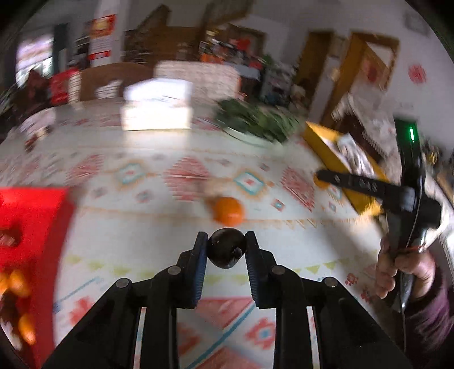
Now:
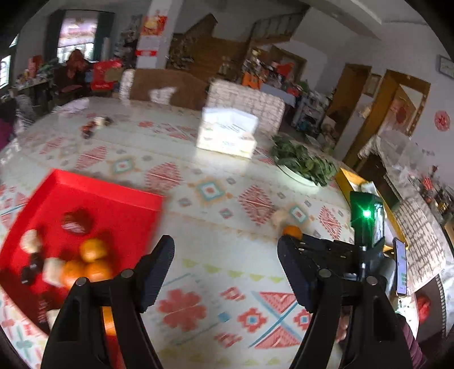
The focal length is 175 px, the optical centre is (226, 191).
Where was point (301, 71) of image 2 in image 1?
[263, 45]
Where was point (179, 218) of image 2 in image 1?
[90, 212]
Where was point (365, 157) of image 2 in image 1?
[340, 119]
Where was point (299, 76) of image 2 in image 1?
[261, 50]
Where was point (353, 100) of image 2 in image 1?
[320, 65]
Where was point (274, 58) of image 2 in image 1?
[232, 35]
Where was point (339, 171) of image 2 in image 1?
[307, 128]
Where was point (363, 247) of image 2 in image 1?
moved
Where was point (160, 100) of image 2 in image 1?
[107, 95]
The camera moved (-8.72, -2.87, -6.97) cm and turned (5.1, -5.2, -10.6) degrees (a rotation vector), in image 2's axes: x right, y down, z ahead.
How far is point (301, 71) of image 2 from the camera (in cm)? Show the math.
In image 1: (263, 45)
Lens distortion: too large to triangulate
Depth ≈ 346.2 cm
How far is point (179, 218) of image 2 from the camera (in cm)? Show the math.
In image 1: (90, 212)
Lens distortion: too large to triangulate
Depth ≈ 25.3 cm
